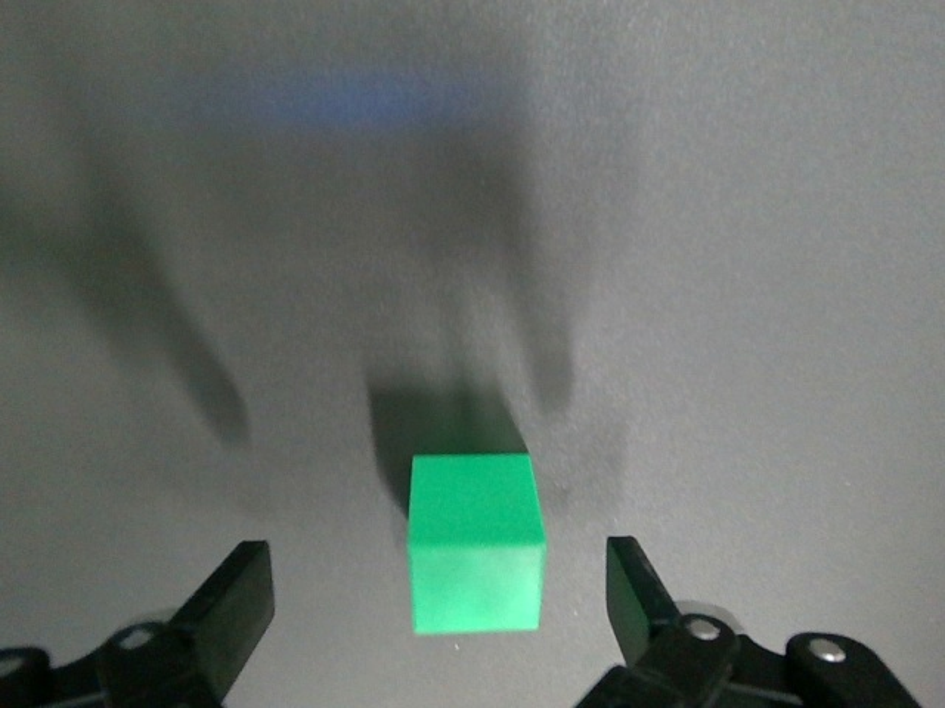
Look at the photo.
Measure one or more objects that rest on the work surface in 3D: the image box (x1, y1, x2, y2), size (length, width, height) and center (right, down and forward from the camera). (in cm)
green cube: [408, 454, 546, 634], [3.4, 3.4, 3.5], [0.0, 5.2, 16.1] cm

